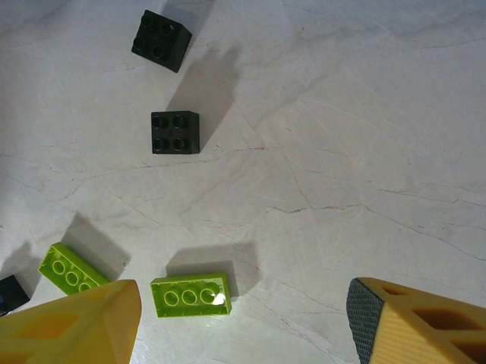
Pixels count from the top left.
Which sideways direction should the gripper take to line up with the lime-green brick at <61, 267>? Left.
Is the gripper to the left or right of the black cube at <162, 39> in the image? Right.
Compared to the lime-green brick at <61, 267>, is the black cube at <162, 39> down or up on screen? Up.
